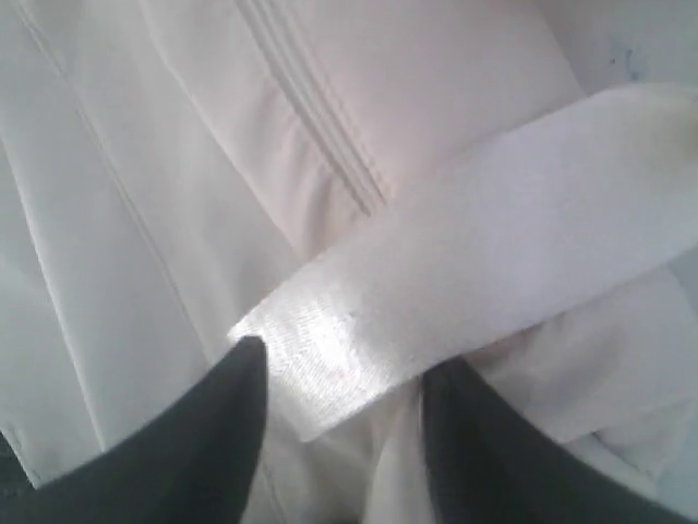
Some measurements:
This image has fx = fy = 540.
In terms of distance to the camera, between pixel (x=146, y=52) and pixel (x=268, y=22) the larger belongs to pixel (x=146, y=52).
From the viewpoint of this photo, pixel (x=542, y=151) is 11.3 centimetres away.
The picture puts pixel (x=396, y=353) at a depth of 12.0 centimetres.
The scene depth at pixel (x=154, y=123) is 19.7 centimetres.
Straight-line distance, pixel (x=154, y=123) to pixel (x=542, y=151): 14.1 centimetres.
